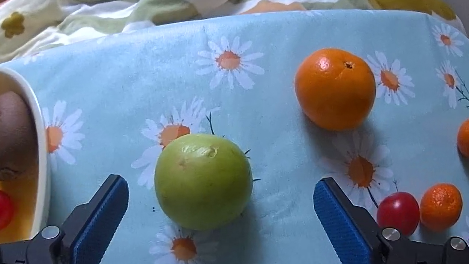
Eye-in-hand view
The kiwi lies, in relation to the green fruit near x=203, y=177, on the left side of it in the image.
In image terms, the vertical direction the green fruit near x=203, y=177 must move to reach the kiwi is up.
